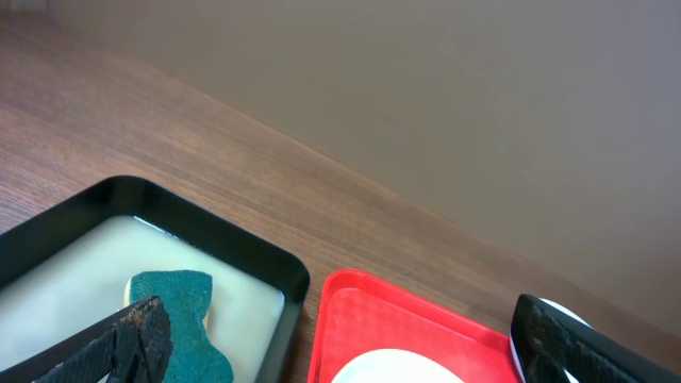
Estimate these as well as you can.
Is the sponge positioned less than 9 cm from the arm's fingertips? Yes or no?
no
